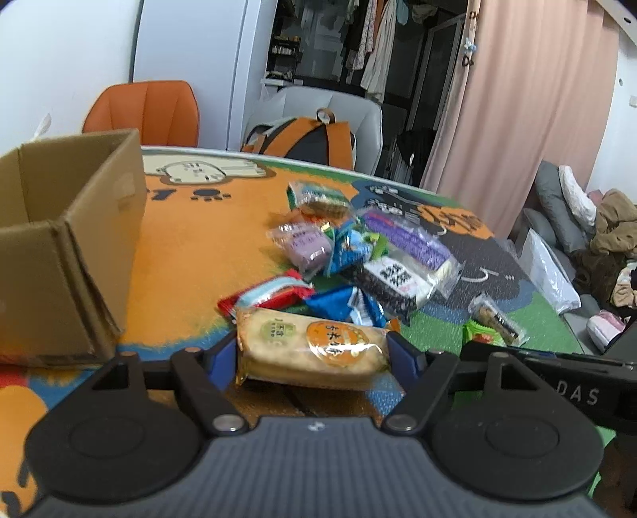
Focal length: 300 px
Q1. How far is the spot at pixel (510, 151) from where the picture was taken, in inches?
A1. The spot at pixel (510, 151) sits about 57.2 inches away.

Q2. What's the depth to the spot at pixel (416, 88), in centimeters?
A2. 268.1 centimeters or so.

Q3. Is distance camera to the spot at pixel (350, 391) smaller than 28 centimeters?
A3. Yes

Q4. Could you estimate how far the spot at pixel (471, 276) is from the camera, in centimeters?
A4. About 31.2 centimeters from the camera.

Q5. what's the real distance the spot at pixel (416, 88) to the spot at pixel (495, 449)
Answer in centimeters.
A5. Approximately 345.4 centimeters.

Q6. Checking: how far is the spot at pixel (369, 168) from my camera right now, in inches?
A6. It's roughly 32.9 inches from the lens.

